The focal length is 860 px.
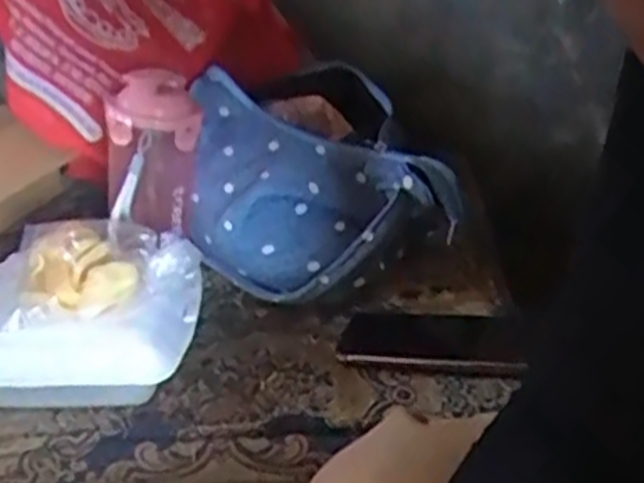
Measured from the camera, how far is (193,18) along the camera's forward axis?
0.886m

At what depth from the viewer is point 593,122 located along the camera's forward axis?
39.74 inches

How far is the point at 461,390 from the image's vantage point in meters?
0.635

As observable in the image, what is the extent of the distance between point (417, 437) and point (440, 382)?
189 millimetres

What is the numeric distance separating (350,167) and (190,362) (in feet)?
0.720

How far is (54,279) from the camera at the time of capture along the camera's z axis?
24.27 inches

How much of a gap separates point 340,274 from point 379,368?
0.324ft

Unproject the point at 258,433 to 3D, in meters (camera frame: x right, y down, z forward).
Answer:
(-0.045, 0.137, 0.608)

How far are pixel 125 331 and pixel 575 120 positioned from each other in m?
0.617

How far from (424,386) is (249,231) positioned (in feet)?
0.657

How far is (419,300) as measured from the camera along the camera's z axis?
73.9cm

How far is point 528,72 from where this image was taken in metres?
0.994

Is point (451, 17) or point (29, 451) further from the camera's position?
point (451, 17)

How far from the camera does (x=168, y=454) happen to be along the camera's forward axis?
23.80 inches

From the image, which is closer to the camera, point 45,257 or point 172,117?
point 45,257

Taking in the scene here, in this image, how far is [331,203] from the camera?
739 mm

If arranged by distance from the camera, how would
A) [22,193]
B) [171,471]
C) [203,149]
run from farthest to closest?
1. [22,193]
2. [203,149]
3. [171,471]

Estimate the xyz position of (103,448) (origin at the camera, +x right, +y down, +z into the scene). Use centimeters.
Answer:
(-15.6, 14.8, 60.8)

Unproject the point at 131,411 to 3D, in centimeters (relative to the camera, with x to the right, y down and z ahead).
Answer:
(-14.4, 12.8, 64.2)

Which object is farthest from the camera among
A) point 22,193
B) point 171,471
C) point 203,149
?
point 22,193

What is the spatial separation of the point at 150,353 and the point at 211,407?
0.061m

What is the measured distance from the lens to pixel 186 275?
2.088ft

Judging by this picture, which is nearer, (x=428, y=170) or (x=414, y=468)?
(x=414, y=468)
